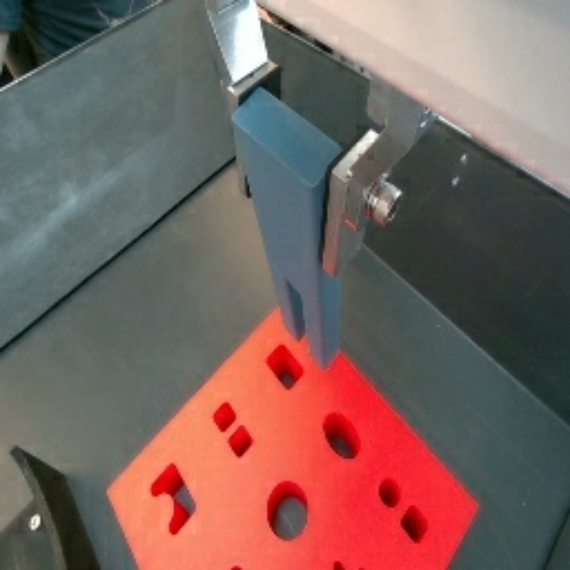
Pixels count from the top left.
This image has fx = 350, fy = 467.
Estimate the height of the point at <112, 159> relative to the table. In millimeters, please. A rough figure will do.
61
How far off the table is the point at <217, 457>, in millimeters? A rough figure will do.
48
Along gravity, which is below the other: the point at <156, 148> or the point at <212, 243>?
point at <212, 243>
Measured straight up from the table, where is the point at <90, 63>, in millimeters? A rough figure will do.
131
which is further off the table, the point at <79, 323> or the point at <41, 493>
point at <41, 493>
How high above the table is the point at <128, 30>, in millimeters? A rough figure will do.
137
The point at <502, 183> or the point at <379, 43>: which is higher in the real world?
point at <379, 43>
